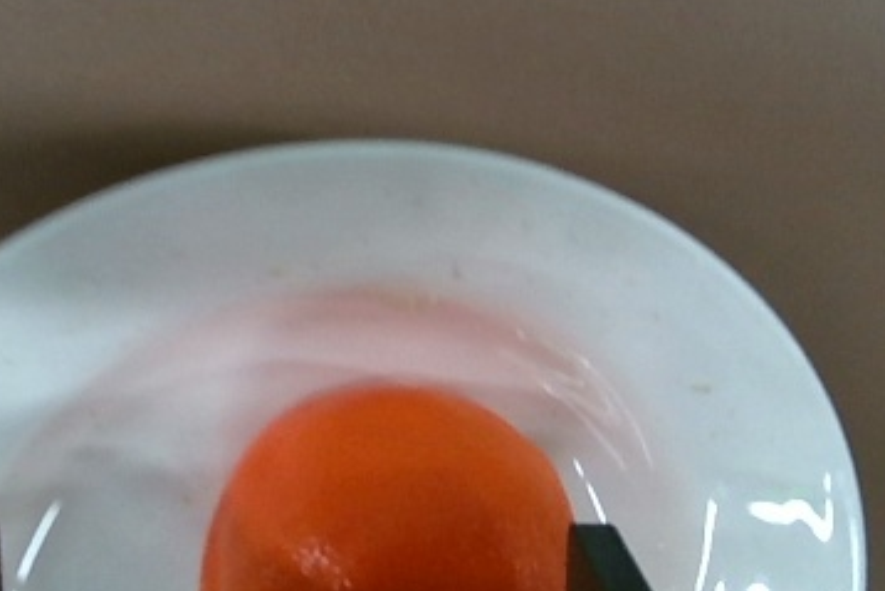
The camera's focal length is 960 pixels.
The hand-frame displacement from the fingertips to the plate located at 72,394 is 4 centimeters left, 2 centimeters up and 2 centimeters forward.
